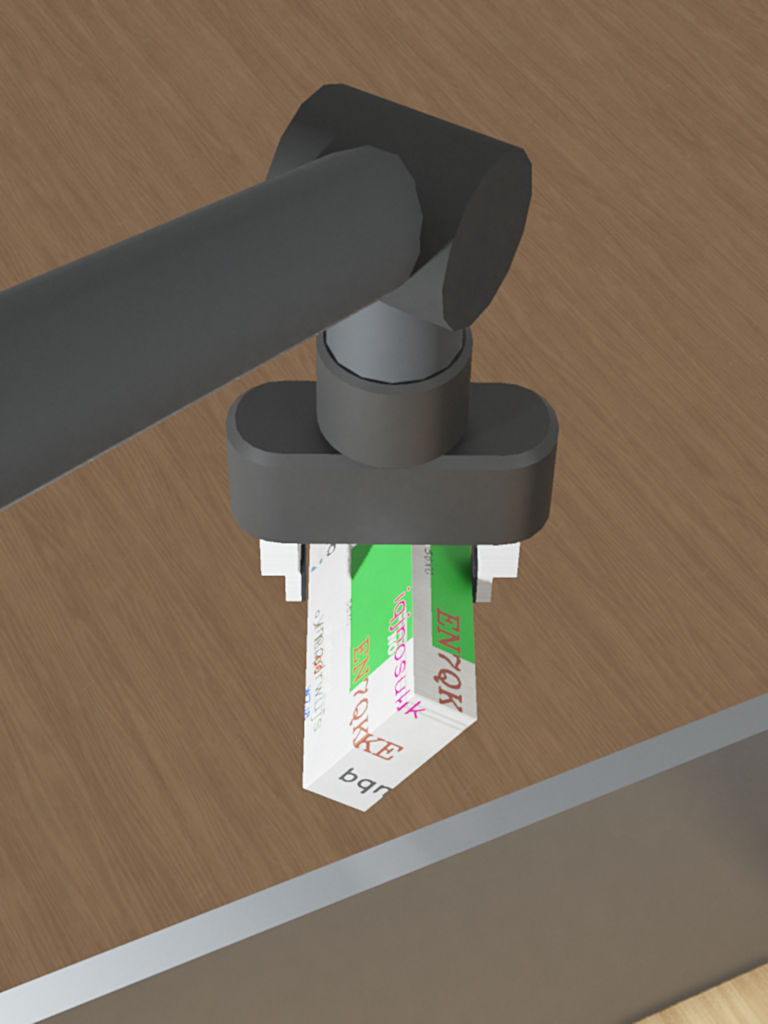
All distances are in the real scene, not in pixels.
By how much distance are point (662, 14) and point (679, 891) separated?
9.884ft

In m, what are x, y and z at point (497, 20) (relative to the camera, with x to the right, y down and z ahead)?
(0.206, -0.891, 3.837)

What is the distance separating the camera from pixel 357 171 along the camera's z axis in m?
0.784

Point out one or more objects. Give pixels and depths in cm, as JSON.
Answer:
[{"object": "box", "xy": [385, 664], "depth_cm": 97.4}]

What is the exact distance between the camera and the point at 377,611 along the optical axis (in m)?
1.002

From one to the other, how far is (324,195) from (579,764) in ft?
6.101

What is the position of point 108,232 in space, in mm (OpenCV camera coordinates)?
(-428, -434, 3287)

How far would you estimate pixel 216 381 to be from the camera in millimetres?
694

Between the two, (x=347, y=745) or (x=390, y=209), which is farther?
(x=347, y=745)

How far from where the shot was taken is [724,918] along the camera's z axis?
1.159 meters

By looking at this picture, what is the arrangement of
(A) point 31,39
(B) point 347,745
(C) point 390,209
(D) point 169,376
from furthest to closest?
(A) point 31,39, (B) point 347,745, (C) point 390,209, (D) point 169,376

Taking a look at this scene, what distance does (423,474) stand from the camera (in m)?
0.921

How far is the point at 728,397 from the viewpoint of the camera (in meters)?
3.083

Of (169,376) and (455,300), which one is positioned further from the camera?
(455,300)

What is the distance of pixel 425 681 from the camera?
3.116 feet

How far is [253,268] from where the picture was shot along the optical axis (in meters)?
0.703

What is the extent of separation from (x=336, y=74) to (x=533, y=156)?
0.400m

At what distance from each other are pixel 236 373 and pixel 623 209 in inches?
109.62
